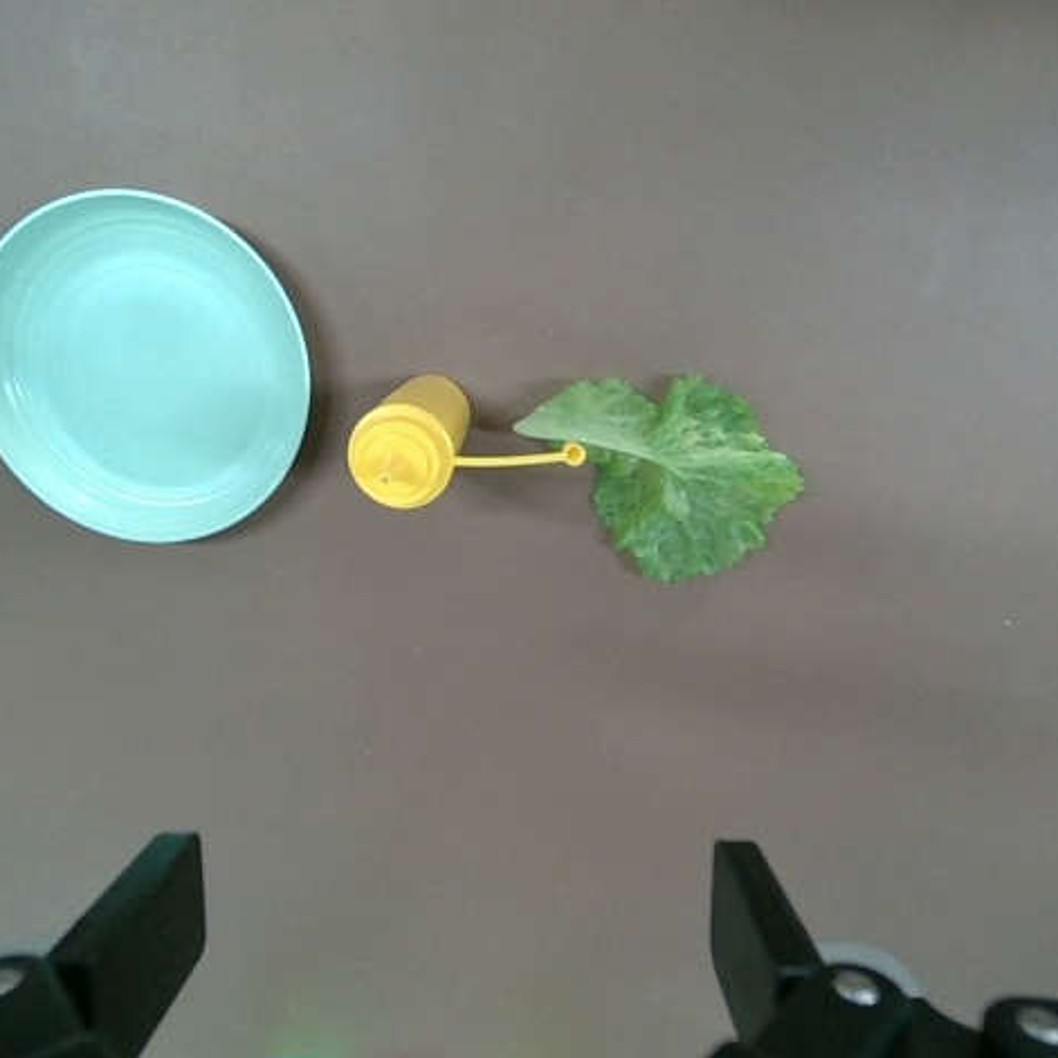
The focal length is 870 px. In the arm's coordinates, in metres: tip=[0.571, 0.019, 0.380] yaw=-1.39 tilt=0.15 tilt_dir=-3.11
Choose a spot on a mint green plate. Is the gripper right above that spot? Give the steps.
Mint green plate: pixel (140, 382)
Where the gripper would land: (510, 479)
Error right in the image: about -0.219 m
Error up in the image: about 0.063 m
Image right, in the arm's axes = (cos(yaw), sin(yaw)) = (cos(-1.39), sin(-1.39)) = (0.180, -0.984)
Image up, in the arm's axes = (-sin(yaw), cos(yaw)) = (0.984, 0.180)
Move = error right * image right + error up * image up = -0.219 * (0.180, -0.984) + 0.063 * (0.984, 0.180) = (0.023, 0.227) m
Goal = tip + move = (0.571, 0.019) + (0.023, 0.227) = (0.594, 0.246) m
Distance to move = sqrt(0.023^2 + 0.227^2) = 0.228 m
Lined up (within 0.02 m)? 0.228 >= 0.02, so no
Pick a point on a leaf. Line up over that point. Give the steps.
Leaf: pixel (692, 484)
Where the gripper would land: (510, 479)
Error right in the image: about 0.108 m
Error up in the image: about 0.001 m
Image right, in the arm's axes = (cos(yaw), sin(yaw)) = (cos(-1.39), sin(-1.39)) = (0.180, -0.984)
Image up, in the arm's axes = (-sin(yaw), cos(yaw)) = (0.984, 0.180)
Move = error right * image right + error up * image up = 0.108 * (0.180, -0.984) + 0.001 * (0.984, 0.180) = (0.020, -0.106) m
Goal = tip + move = (0.571, 0.019) + (0.020, -0.106) = (0.591, -0.087) m
Distance to move = sqrt(0.020^2 + (-0.106)^2) = 0.108 m
Lined up before the move (within 0.02 m)? 0.108 >= 0.02, so no
